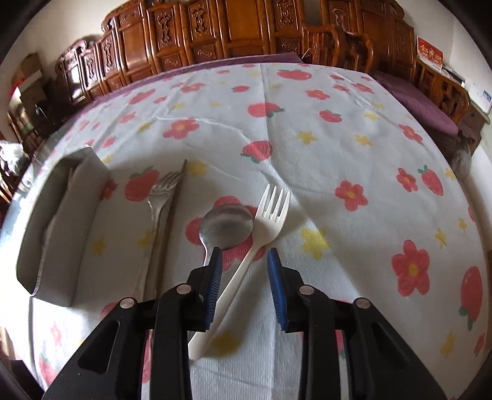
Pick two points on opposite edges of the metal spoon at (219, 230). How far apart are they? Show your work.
True size ~ 4.9 cm
Edge pixels: (201, 242), (249, 211)
Apparent size = sqrt((249 - 201)**2 + (242 - 211)**2) = 57 px
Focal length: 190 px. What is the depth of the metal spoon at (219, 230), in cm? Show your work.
Depth = focal length * true size / apparent size = 190 * 4.9 / 57 = 16.3 cm
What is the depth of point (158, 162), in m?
0.218
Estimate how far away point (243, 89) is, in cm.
30.7
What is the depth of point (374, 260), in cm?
12.9
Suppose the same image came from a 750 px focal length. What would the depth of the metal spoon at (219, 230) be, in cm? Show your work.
Depth = focal length * true size / apparent size = 750 * 4.9 / 57 = 64.5 cm
